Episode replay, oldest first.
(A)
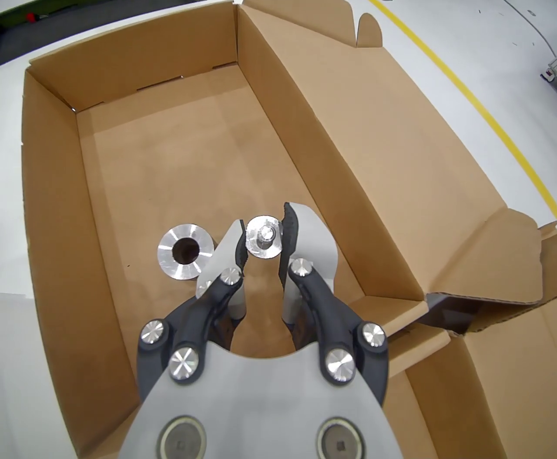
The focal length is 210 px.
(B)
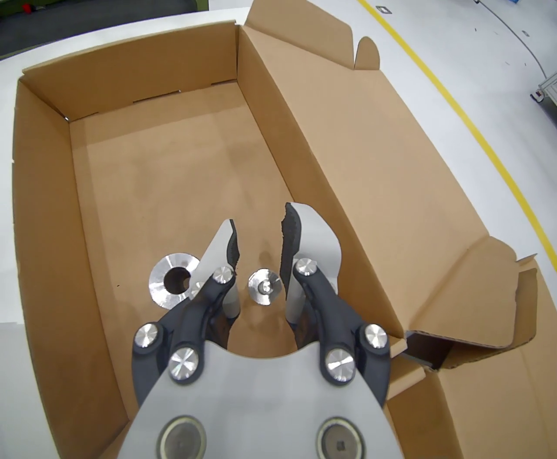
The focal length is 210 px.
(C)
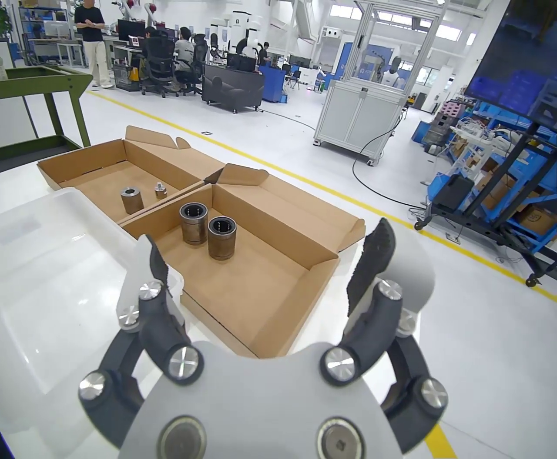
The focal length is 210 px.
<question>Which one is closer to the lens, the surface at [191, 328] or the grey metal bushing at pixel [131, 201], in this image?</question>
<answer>The surface at [191, 328] is closest.</answer>
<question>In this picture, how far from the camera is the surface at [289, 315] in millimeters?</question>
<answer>Approximately 315 mm.</answer>
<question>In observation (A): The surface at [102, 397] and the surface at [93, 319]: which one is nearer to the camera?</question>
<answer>The nearer one is the surface at [102, 397].</answer>
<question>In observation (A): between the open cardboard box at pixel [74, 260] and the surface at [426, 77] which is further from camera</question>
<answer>The surface at [426, 77] sits farther back.</answer>
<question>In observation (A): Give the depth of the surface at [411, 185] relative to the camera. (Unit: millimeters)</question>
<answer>Approximately 171 mm.</answer>
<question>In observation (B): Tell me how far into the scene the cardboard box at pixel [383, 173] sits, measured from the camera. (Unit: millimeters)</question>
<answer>Around 203 mm.</answer>
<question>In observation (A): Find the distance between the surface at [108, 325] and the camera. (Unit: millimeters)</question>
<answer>Depth: 158 mm.</answer>
